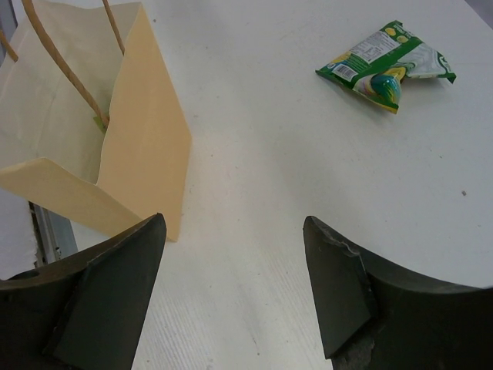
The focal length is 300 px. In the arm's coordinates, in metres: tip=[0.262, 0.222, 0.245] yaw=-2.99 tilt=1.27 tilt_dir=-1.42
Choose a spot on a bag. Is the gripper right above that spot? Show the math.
Bag: at (110, 180)
Where the gripper would land: (239, 275)
Offset right in the image ≈ -0.086 m
Offset up in the image ≈ 0.041 m
Image right, in the arm's axes = (cos(yaw), sin(yaw)) = (cos(-2.99), sin(-2.99)) = (-0.989, -0.151)
Image up, in the arm's axes = (-sin(yaw), cos(yaw)) = (0.151, -0.989)
Move = offset right × image right + offset up × image up = -0.086 × (-0.989, -0.151) + 0.041 × (0.151, -0.989) = (0.091, -0.028) m
New position = tip + move = (0.262, 0.222) + (0.091, -0.028) = (0.353, 0.194) m
Distance to move = √(0.091² + (-0.028)²) = 0.095 m
Lined up (within 0.02 m)? 0.095 ≥ 0.02, so no
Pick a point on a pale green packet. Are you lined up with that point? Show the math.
Pale green packet: at (372, 69)
Where the gripper would land: (239, 275)
Offset right in the image ≈ 0.181 m
Offset up in the image ≈ 0.271 m
Image right, in the arm's axes = (cos(yaw), sin(yaw)) = (cos(-2.99), sin(-2.99)) = (-0.989, -0.151)
Image up, in the arm's axes = (-sin(yaw), cos(yaw)) = (0.151, -0.989)
Move = offset right × image right + offset up × image up = 0.181 × (-0.989, -0.151) + 0.271 × (0.151, -0.989) = (-0.138, -0.295) m
New position = tip + move = (0.262, 0.222) + (-0.138, -0.295) = (0.124, -0.073) m
Distance to move = √((-0.138)² + (-0.295)²) = 0.326 m
Lined up (within 0.02 m)? 0.326 ≥ 0.02, so no
